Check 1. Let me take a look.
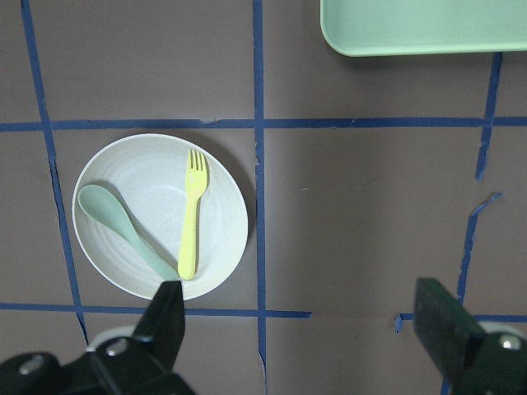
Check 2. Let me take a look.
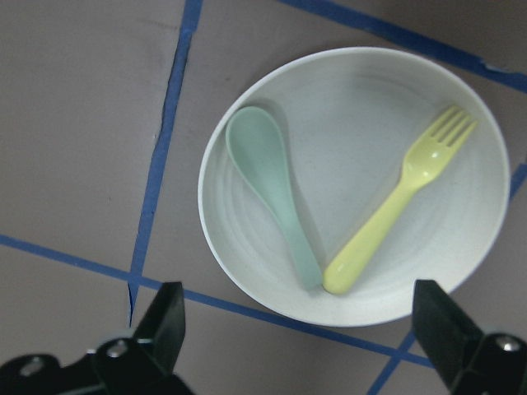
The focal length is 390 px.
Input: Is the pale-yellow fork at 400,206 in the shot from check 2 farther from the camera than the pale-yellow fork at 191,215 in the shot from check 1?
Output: No.
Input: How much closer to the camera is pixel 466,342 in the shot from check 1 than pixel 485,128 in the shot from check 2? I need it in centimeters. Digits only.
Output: 12.8
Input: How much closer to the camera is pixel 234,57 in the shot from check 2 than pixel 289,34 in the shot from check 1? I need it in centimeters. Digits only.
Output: 14.4
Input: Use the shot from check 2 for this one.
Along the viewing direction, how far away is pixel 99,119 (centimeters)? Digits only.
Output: 26.0
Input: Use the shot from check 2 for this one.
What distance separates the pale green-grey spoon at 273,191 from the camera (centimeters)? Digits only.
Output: 26.3
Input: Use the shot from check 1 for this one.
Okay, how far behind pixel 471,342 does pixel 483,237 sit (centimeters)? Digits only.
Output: 32.7
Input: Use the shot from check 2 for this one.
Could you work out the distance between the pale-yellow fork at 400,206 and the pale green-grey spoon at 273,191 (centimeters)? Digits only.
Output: 8.7
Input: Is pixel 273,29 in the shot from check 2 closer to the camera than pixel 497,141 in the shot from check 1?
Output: Yes.
